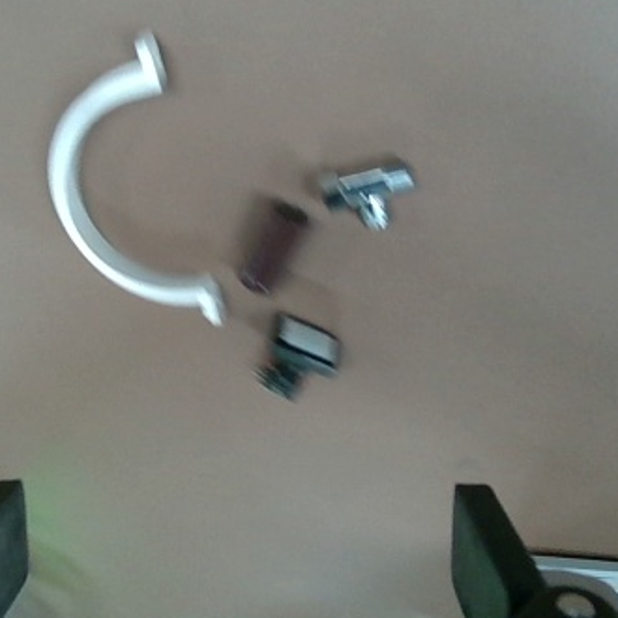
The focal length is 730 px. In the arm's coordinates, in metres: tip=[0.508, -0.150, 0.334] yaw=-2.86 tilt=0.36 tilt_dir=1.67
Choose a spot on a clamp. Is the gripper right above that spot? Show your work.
Clamp: at (70, 186)
Where the gripper would land: (302, 121)
Gap right in the image ≈ -0.158 m
Gap up in the image ≈ -0.042 m
Image right, in the arm's axes = (cos(yaw), sin(yaw)) = (cos(-2.86), sin(-2.86)) = (-0.961, -0.278)
Image up, in the arm's axes = (-sin(yaw), cos(yaw)) = (0.278, -0.961)
Move = gap right × image right + gap up × image up = -0.158 × (-0.961, -0.278) + (-0.042) × (0.278, -0.961) = (0.140, 0.084) m
Goal = tip + move = (0.508, -0.150) + (0.140, 0.084) = (0.648, -0.066) m
Length of the move = √(0.140² + 0.084²) = 0.163 m
Lined up (within 0.02 m)? 0.163 ≥ 0.02, so no
